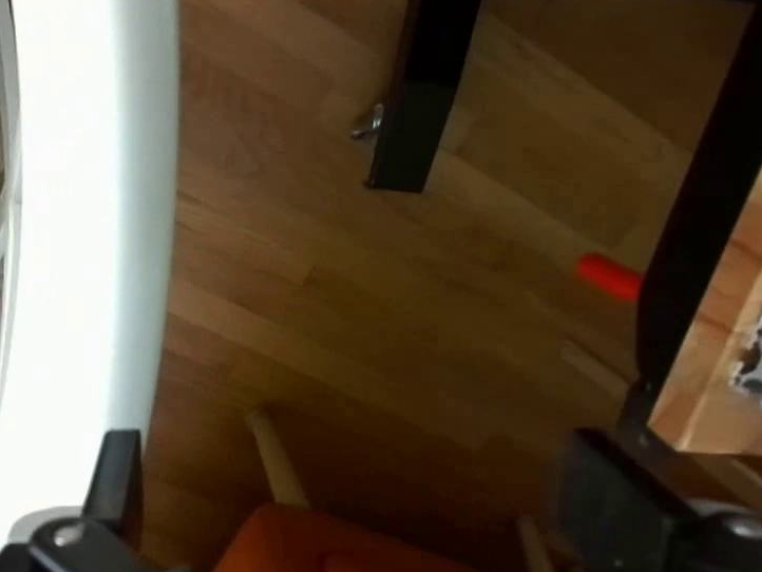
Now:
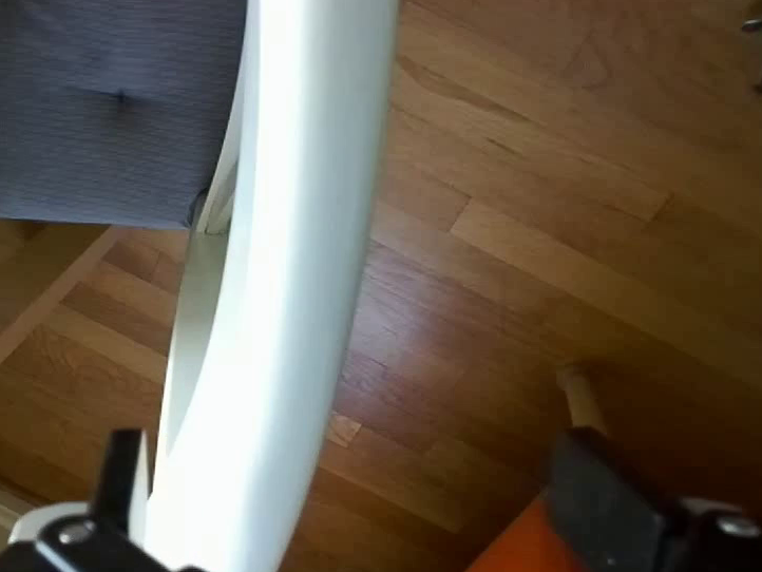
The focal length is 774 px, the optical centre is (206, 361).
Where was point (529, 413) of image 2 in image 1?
[224, 454]
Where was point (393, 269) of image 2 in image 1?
hidden
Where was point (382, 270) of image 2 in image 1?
hidden
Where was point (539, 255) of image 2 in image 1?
[220, 317]
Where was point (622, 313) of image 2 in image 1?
[288, 362]
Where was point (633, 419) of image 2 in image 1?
[306, 449]
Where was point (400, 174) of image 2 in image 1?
hidden
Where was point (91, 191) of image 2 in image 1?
out of view
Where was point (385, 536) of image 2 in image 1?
out of view
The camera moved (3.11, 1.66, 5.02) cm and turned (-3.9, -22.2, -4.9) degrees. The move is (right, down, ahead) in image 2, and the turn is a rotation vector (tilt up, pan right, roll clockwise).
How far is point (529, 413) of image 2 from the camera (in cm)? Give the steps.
Same point in image 1: (224, 454)
Lens distortion: small
Without the rotation = (224, 454) rotated by (3.9, 22.2, 4.9) degrees = (535, 421)
Disparity in y = 421 - 413 = 8 px, too small to triangulate
Depth by eye: about 117.6 cm
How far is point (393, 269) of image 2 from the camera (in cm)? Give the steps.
Same point in image 1: hidden, so can't triangulate
Depth by eye: about 112.9 cm
